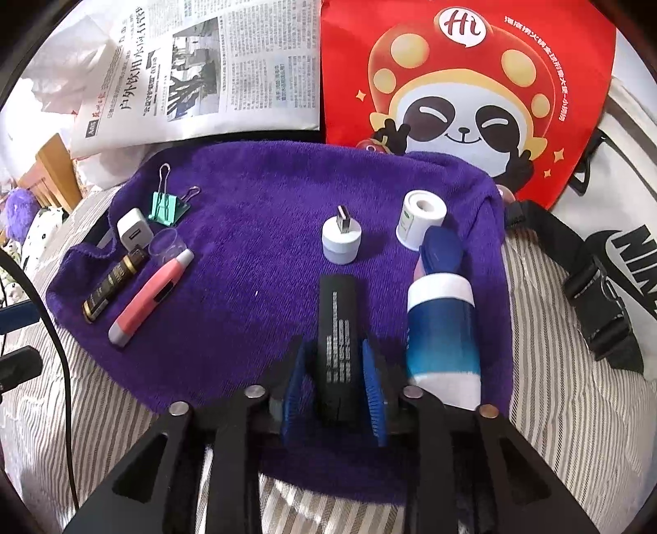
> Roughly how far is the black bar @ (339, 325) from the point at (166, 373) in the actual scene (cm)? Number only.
10.8
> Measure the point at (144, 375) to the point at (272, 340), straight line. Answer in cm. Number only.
9.0
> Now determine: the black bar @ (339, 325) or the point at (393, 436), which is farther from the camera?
black bar @ (339, 325)
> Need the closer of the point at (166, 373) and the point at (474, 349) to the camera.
point at (474, 349)
